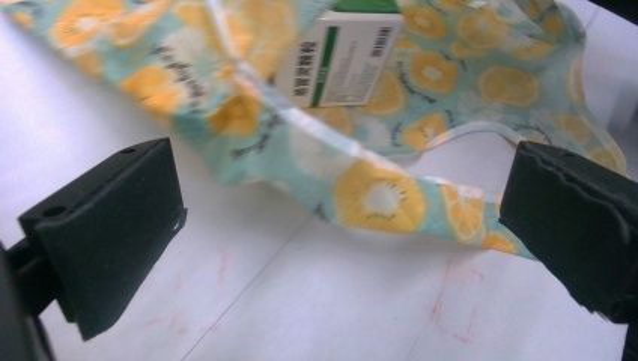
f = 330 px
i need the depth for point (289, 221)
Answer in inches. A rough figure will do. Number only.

8

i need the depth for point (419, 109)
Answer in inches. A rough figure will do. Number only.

10

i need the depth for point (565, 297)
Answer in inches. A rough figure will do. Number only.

8

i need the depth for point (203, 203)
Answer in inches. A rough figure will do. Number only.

8

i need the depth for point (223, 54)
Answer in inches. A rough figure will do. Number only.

5

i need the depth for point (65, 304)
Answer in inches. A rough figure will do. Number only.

2

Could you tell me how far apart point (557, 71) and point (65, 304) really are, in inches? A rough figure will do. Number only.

14

